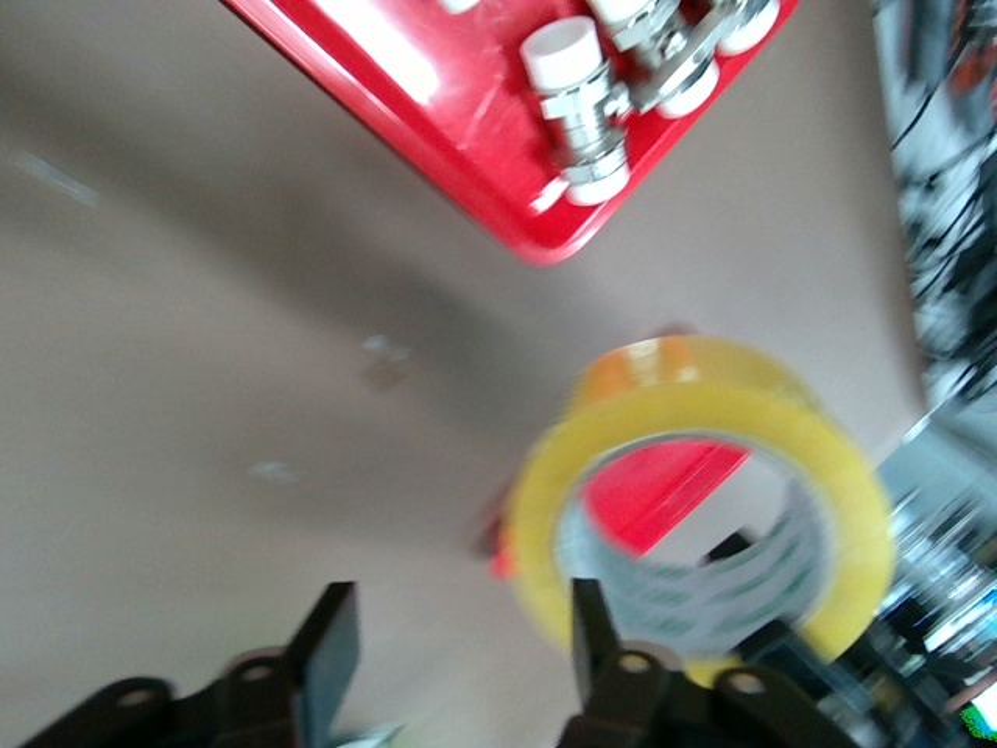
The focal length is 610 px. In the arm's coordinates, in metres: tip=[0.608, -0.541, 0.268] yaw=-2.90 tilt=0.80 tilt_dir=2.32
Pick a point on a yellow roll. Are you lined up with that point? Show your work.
Yellow roll: at (659, 388)
Where the gripper would land if lowered vertically: (265, 199)
Gap right in the image ≈ 0.101 m
Gap up in the image ≈ -0.001 m
Image right, in the arm's axes = (cos(yaw), sin(yaw)) = (cos(-2.90), sin(-2.90)) = (-0.971, -0.239)
Image up, in the arm's axes = (-sin(yaw), cos(yaw)) = (0.239, -0.971)
Move = gap right × image right + gap up × image up = 0.101 × (-0.971, -0.239) + (-0.001) × (0.239, -0.971) = (-0.098, -0.023) m
New position = tip + move = (0.608, -0.541) + (-0.098, -0.023) = (0.510, -0.564) m
Length of the move = √((-0.098)² + (-0.023)²) = 0.101 m
Lined up (within 0.02 m)? 0.101 ≥ 0.02, so no
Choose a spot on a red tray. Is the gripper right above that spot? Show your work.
Red tray: at (433, 78)
Where the gripper would land if lowered vertically: (265, 199)
Gap right in the image ≈ 0.107 m
Gap up in the image ≈ 0.047 m
Image right, in the arm's axes = (cos(yaw), sin(yaw)) = (cos(-2.90), sin(-2.90)) = (-0.971, -0.239)
Image up, in the arm's axes = (-sin(yaw), cos(yaw)) = (0.239, -0.971)
Move = gap right × image right + gap up × image up = 0.107 × (-0.971, -0.239) + 0.047 × (0.239, -0.971) = (-0.093, -0.071) m
New position = tip + move = (0.608, -0.541) + (-0.093, -0.071) = (0.515, -0.612) m
Length of the move = √((-0.093)² + (-0.071)²) = 0.117 m
Lined up (within 0.02 m)? 0.117 ≥ 0.02, so no
